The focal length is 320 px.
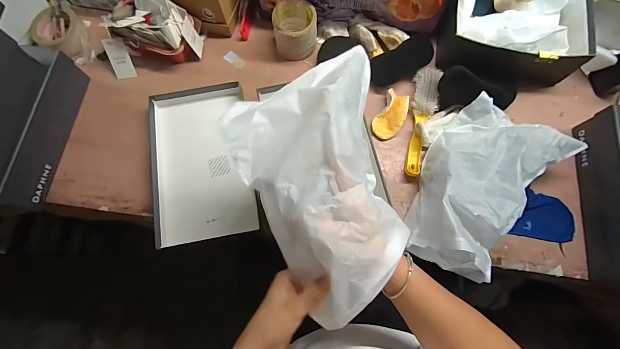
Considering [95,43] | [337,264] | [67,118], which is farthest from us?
[95,43]

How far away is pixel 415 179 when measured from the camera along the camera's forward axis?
1.965 ft

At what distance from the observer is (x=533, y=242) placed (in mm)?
570

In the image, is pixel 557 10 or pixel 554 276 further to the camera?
pixel 557 10

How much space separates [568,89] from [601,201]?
24.6 cm

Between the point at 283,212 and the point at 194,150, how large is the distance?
1.165 ft

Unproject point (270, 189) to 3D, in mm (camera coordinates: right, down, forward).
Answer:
(-43, 16, 349)

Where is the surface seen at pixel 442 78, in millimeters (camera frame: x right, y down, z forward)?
(255, -185, 610)

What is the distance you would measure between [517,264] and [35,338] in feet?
4.975

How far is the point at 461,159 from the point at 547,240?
23.6cm

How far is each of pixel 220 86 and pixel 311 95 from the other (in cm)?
33.3

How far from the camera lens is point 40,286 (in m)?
1.072

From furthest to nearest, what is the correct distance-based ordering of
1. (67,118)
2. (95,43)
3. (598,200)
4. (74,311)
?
1. (74,311)
2. (95,43)
3. (67,118)
4. (598,200)

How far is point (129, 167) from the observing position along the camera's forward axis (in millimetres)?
616

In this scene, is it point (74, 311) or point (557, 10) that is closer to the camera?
point (557, 10)

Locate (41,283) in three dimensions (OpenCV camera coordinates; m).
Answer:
(-0.902, 0.366, 1.061)

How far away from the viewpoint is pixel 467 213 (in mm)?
495

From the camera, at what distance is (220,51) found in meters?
0.690

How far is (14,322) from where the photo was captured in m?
1.084

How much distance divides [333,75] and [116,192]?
0.472 metres

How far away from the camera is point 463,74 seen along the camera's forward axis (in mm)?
583

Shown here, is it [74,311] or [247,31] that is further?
[74,311]

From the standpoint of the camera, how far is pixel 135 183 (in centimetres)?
61.1
